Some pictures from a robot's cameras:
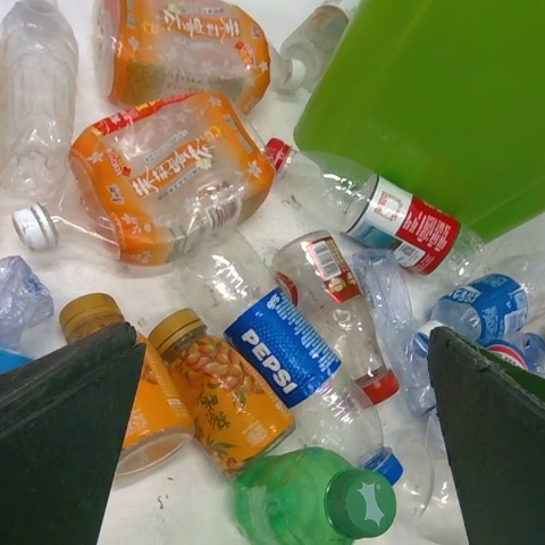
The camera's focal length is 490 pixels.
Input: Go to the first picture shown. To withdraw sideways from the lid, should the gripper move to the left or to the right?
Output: left
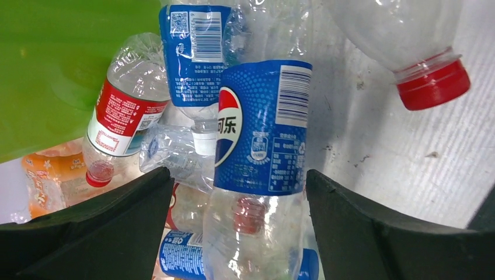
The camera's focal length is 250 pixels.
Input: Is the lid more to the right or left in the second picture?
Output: right
